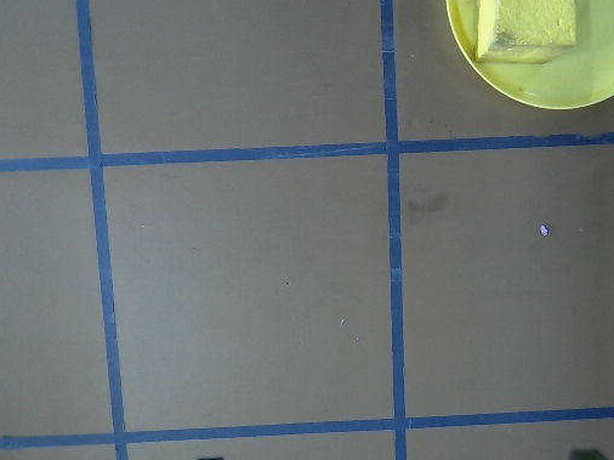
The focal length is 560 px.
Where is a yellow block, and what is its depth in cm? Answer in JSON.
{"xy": [523, 9], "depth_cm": 39.0}
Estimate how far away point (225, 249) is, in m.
0.472
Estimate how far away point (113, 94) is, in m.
0.454
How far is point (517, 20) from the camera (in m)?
0.390
